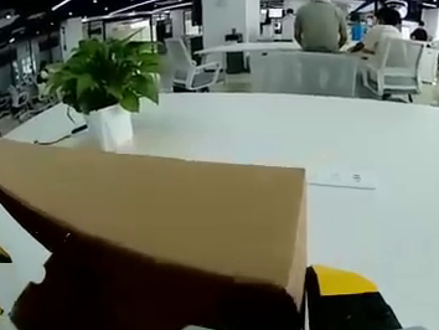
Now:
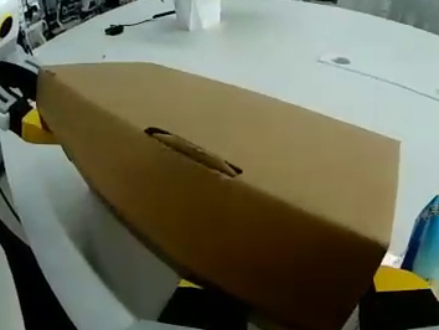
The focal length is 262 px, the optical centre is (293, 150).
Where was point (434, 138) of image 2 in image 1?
[358, 239]
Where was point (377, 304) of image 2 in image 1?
on the gripper
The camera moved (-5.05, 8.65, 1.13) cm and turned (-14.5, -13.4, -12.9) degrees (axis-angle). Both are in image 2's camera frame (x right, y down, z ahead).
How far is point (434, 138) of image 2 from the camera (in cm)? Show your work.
Match in image 1: (358, 239)
Lens distortion: too large to triangulate
Depth by eye ≈ 35.1 cm
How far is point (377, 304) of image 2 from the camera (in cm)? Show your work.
Match in image 1: it moves with the camera, so can't triangulate
Depth by eye ≈ 7.7 cm
